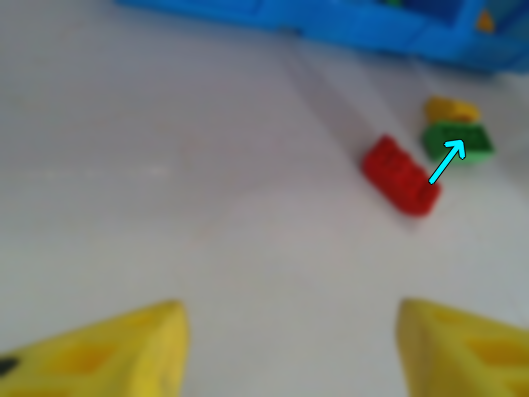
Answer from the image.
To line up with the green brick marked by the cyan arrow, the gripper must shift right.
